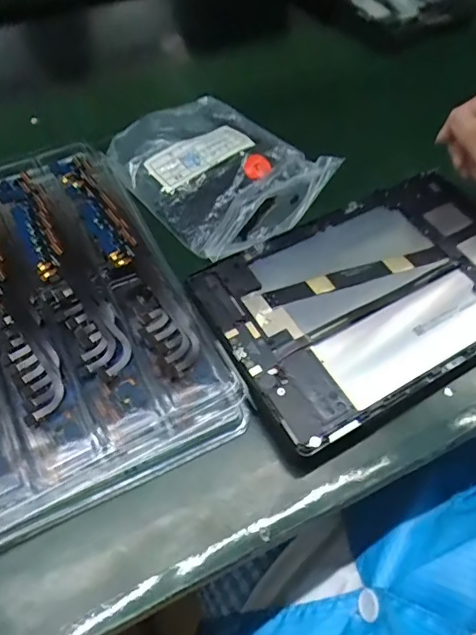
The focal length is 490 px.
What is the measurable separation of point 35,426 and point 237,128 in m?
0.318

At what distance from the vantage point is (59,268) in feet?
1.116

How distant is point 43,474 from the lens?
277mm

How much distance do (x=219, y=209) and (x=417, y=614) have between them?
1.019 feet

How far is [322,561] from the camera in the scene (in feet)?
1.287

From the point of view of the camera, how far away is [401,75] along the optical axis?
42.1 centimetres

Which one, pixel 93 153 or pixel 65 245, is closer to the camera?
pixel 65 245

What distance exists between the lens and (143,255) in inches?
13.87

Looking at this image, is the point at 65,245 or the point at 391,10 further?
the point at 391,10

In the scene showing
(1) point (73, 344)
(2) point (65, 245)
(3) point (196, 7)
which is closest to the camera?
(1) point (73, 344)

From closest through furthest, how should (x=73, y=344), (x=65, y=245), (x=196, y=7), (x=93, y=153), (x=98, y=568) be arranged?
(x=98, y=568)
(x=73, y=344)
(x=65, y=245)
(x=93, y=153)
(x=196, y=7)

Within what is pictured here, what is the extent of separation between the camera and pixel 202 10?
1.052 meters

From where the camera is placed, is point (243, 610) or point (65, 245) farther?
point (243, 610)

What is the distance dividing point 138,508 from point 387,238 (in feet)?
0.863

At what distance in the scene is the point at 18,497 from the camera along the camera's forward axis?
0.271m

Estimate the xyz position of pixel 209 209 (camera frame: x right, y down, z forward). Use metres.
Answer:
(-0.023, -0.089, 0.400)

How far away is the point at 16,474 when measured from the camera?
27.5 centimetres

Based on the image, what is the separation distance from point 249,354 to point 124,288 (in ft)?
0.337

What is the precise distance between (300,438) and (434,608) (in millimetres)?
127

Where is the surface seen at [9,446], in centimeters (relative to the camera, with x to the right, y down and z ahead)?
(-13.2, 7.4, 28.0)

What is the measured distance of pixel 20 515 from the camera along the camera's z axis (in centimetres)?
26.9

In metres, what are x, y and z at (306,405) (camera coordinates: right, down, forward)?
(0.041, 0.053, 0.289)

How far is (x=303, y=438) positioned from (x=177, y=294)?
128mm
